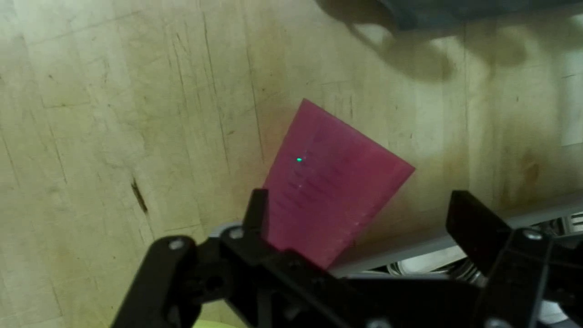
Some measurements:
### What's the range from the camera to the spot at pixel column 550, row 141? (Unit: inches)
11.1 in

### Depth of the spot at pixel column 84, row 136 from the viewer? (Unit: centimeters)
19.3 cm

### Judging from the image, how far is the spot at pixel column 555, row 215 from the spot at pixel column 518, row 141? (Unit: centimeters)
6.4 cm

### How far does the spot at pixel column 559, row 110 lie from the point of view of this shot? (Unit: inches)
10.9 in

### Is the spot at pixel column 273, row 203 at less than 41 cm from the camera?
yes

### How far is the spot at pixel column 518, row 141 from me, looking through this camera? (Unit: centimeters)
27.4 cm

